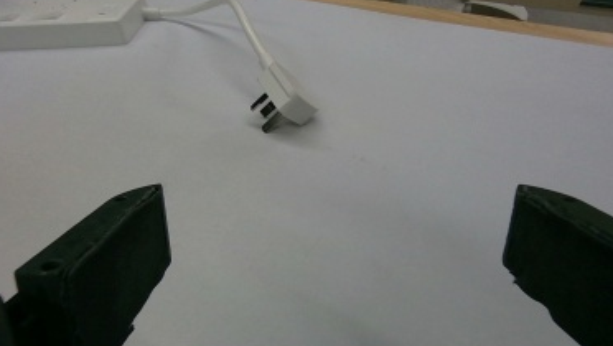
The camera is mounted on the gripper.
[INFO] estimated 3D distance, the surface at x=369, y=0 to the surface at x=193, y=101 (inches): 11.9
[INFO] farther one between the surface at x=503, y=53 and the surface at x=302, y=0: surface at x=302, y=0
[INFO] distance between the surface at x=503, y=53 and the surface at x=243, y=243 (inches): 11.1
